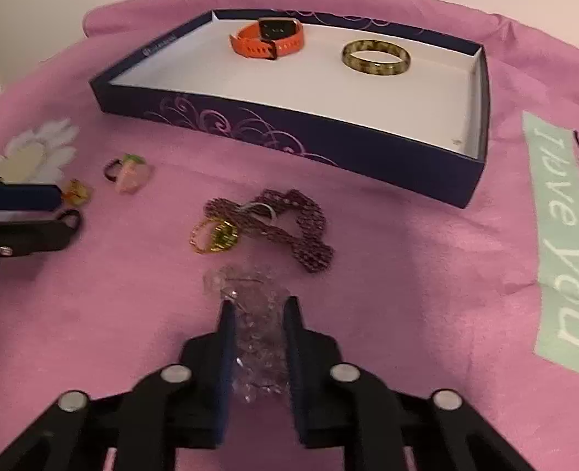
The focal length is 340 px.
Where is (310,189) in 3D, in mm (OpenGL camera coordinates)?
(11, 24, -175)

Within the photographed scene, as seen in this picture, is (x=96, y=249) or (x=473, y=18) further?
(x=473, y=18)

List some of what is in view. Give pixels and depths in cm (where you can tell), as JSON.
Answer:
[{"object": "gold ring", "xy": [214, 236]}, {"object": "dark blue tray", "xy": [299, 142], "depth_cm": 18.2}, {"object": "purple necklace", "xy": [293, 222]}, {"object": "clear bead bracelet", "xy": [255, 331]}]

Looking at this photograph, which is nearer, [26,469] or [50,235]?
[26,469]

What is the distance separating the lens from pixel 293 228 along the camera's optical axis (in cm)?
16.1

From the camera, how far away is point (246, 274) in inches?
5.59

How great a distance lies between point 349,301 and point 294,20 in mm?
280

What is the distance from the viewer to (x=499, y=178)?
0.174m

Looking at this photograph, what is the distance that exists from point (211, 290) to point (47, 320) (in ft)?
0.295

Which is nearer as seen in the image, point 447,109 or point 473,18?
point 447,109

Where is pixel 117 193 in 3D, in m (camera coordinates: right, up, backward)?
(-0.105, 0.026, -0.186)

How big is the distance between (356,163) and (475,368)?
0.382 ft

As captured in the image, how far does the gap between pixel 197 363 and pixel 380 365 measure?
0.232 feet

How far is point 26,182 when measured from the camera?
206 mm

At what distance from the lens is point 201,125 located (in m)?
0.210

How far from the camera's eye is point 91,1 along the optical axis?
1.562 feet

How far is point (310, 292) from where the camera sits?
140mm

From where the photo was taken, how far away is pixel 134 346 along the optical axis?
0.127 meters
